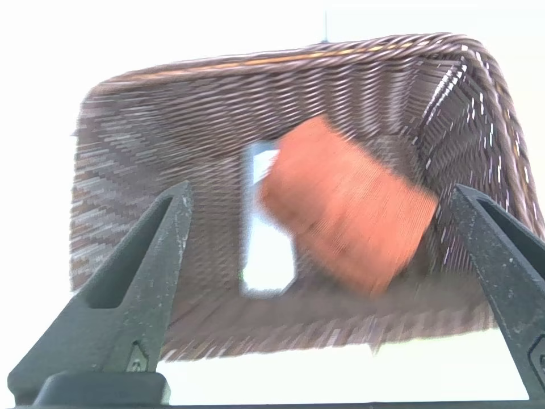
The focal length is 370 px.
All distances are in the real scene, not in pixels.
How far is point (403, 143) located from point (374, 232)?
119 mm

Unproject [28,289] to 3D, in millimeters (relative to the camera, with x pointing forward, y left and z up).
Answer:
(361, 233, -81)

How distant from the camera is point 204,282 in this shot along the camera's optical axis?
1.057 feet

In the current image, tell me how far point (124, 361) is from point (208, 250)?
259 millimetres

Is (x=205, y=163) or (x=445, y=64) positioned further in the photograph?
(x=205, y=163)

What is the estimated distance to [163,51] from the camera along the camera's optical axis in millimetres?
284

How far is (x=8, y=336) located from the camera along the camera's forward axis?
35.0cm

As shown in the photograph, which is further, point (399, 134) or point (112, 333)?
point (399, 134)

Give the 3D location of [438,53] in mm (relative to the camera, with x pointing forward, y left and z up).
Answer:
(251, -117, 106)

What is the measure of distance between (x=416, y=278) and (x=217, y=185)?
7.60 inches

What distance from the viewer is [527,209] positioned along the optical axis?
8.33 inches

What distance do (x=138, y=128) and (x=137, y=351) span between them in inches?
10.04

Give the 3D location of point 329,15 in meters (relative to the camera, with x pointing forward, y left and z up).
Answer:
(0.249, -0.039, 0.130)

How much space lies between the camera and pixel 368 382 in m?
0.289

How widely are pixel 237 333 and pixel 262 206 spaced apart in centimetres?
10.6

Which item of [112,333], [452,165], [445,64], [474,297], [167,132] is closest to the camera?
[112,333]

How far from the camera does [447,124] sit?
11.12 inches

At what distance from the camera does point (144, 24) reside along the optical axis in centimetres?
26.3

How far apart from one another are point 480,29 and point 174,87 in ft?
1.024

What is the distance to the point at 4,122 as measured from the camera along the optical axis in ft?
1.250

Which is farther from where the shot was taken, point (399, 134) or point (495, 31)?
point (495, 31)

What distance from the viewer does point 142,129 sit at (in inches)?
12.02

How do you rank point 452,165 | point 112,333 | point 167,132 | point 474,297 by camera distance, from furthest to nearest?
point 167,132, point 452,165, point 474,297, point 112,333
